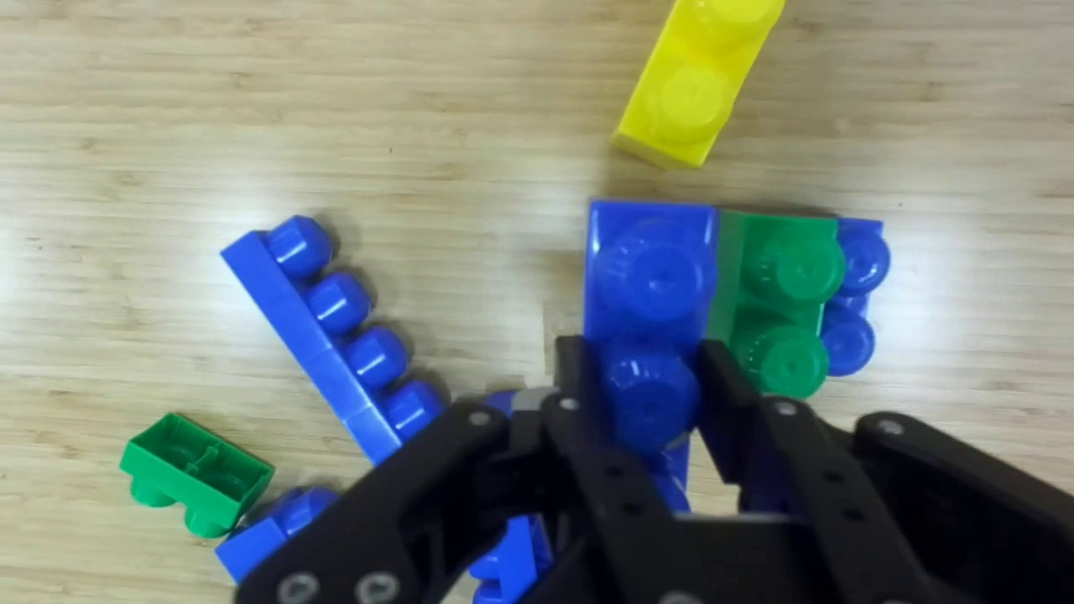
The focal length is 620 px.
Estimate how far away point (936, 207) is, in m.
0.276
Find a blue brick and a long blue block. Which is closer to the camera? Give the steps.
Blue brick: pixel (848, 336), depth ~ 22.7 cm
Long blue block: pixel (315, 309), depth ~ 28.3 cm
Comparison: 22.7 < 28.3
Closer to the camera: blue brick
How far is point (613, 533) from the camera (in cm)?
8.2
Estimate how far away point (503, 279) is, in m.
0.302
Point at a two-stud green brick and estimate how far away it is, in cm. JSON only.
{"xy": [781, 261], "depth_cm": 19.6}
